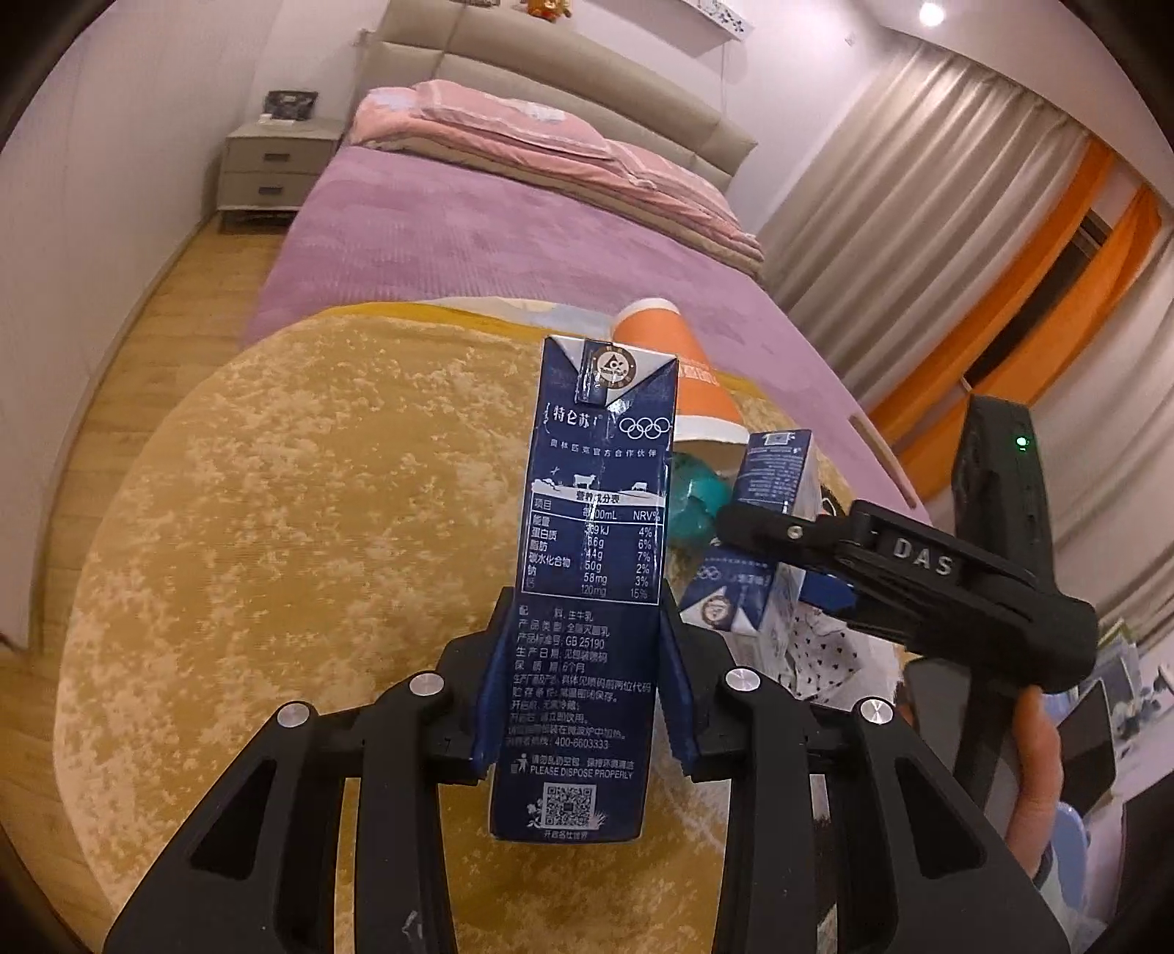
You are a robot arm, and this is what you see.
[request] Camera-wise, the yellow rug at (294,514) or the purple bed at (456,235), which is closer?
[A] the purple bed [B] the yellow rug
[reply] [B]
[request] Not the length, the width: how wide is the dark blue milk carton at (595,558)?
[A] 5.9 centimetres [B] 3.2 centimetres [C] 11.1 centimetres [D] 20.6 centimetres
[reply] [B]
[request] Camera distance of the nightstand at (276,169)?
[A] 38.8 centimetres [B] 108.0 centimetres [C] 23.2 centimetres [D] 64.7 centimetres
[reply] [B]
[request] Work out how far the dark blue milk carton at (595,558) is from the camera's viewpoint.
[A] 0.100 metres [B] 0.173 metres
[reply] [A]
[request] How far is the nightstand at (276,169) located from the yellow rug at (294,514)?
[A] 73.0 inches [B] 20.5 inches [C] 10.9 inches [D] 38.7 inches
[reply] [A]
